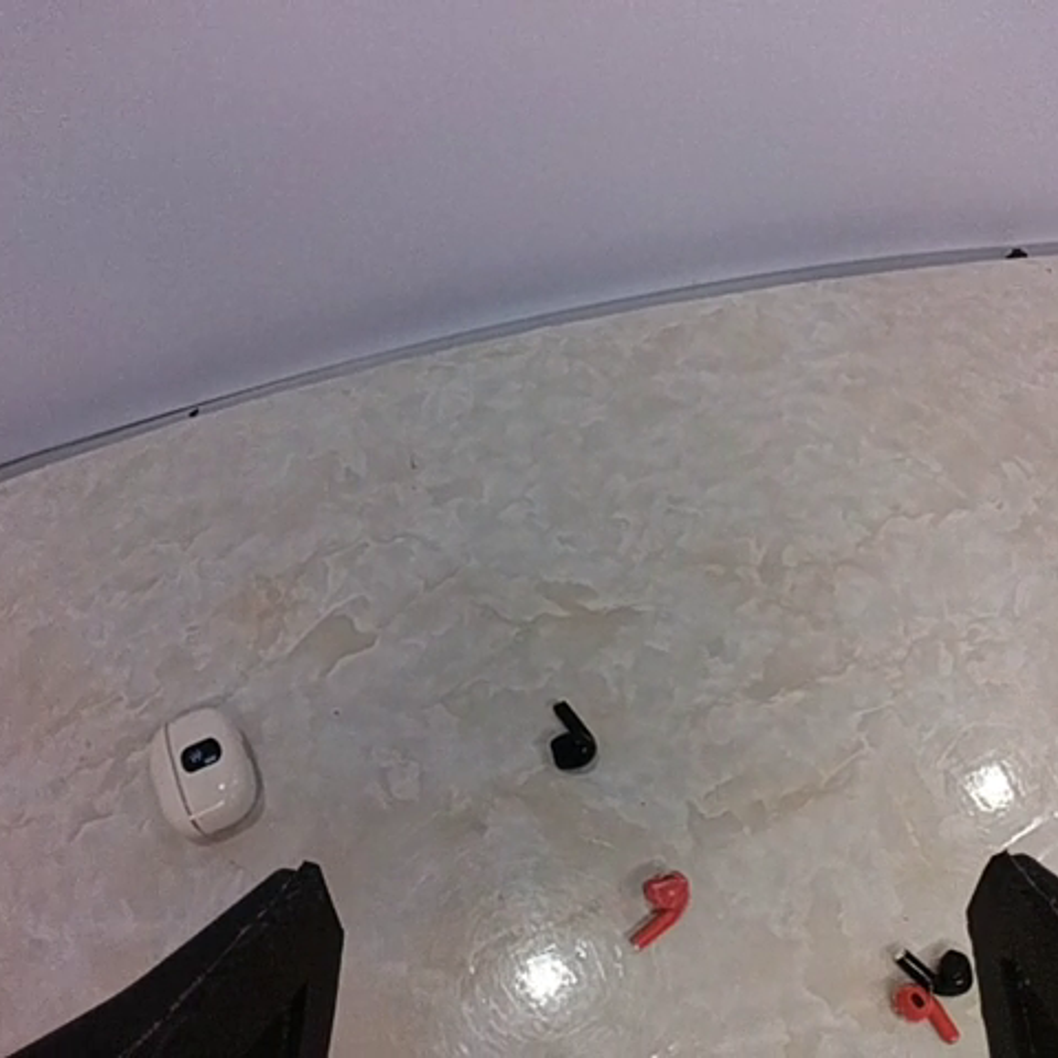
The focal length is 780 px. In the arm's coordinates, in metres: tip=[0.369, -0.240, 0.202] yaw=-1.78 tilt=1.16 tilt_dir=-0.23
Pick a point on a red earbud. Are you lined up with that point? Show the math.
Red earbud: pixel (666, 891)
Spot straight below the gripper: (634, 1020)
Gap right in the picture ≈ 0.012 m
Gap up in the picture ≈ 0.048 m
Picture right, in the arm's axes = (cos(yaw), sin(yaw)) = (cos(-1.78), sin(-1.78)) = (-0.208, -0.978)
Picture up, in the arm's axes = (-sin(yaw), cos(yaw)) = (0.978, -0.208)
Move = gap right * picture right + gap up * picture up = 0.012 * (-0.208, -0.978) + 0.048 * (0.978, -0.208) = (0.044, -0.022) m
New position = tip + move = (0.369, -0.240) + (0.044, -0.022) = (0.413, -0.262) m
Length of the move = sqrt(0.044^2 + (-0.022)^2) = 0.049 m
Lined up (within 0.02 m)? 0.049 >= 0.02, so no
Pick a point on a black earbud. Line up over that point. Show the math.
Black earbud: pixel (574, 750)
Spot straight below the gripper: (634, 1020)
Gap right in the picture ≈ -0.023 m
Gap up in the picture ≈ 0.107 m
Picture right, in the arm's axes = (cos(yaw), sin(yaw)) = (cos(-1.78), sin(-1.78)) = (-0.208, -0.978)
Picture up, in the arm's axes = (-sin(yaw), cos(yaw)) = (0.978, -0.208)
Move = gap right * picture right + gap up * picture up = -0.023 * (-0.208, -0.978) + 0.107 * (0.978, -0.208) = (0.109, 0.000) m
New position = tip + move = (0.369, -0.240) + (0.109, 0.000) = (0.478, -0.240) m
Length of the move = sqrt(0.109^2 + 0.000^2) = 0.109 m
Lined up already (within 0.02 m)? 0.109 >= 0.02, so no
